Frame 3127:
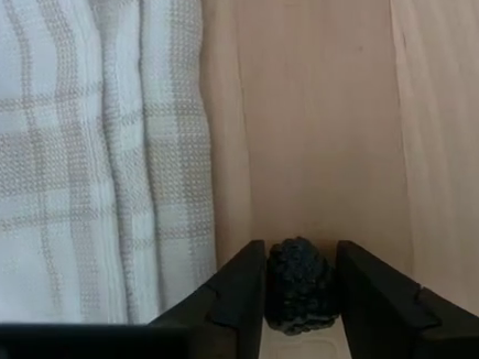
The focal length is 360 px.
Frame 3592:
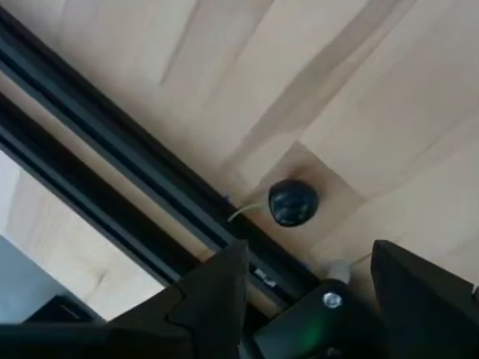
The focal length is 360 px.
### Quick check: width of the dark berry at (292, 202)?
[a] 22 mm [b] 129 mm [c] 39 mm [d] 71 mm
[a]

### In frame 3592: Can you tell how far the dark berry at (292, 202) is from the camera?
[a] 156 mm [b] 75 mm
[a]

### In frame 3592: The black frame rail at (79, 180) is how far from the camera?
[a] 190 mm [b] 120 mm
[a]

